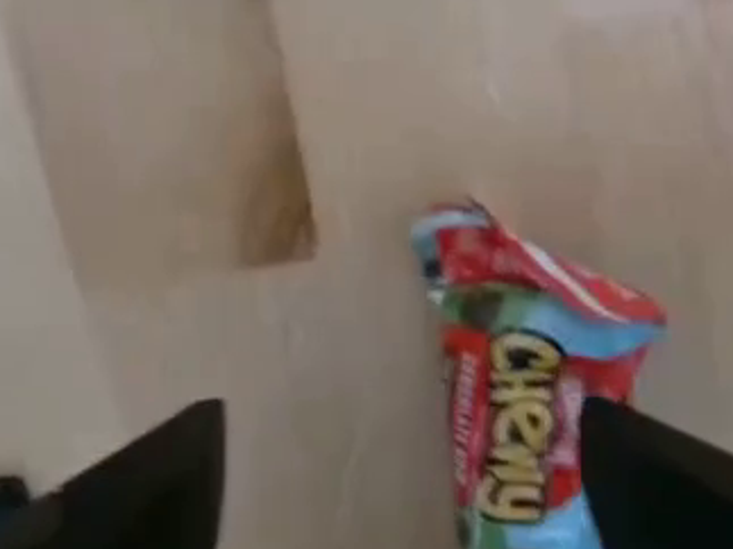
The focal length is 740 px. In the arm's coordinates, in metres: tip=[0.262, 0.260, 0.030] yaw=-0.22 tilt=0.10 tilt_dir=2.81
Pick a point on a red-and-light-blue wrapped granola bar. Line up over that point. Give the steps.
Red-and-light-blue wrapped granola bar: at (527, 436)
Where the gripper would land: (402, 339)
Error right in the picture ~ 0.021 m
Error up in the picture ~ -0.006 m
Picture right, in the arm's axes = (cos(yaw), sin(yaw)) = (cos(-0.22), sin(-0.22)) = (0.976, -0.218)
Picture up, in the arm's axes = (-sin(yaw), cos(yaw)) = (0.218, 0.976)
Move = error right * picture right + error up * picture up = 0.021 * (0.976, -0.218) + (-0.006) * (0.218, 0.976) = (0.019, -0.010) m
Goal = tip + move = (0.262, 0.260) + (0.019, -0.010) = (0.281, 0.250) m
Length of the move = sqrt(0.019**2 + (-0.010)**2) = 0.021 m
Already lined up (within 0.02 m)? 0.021 >= 0.02, so no
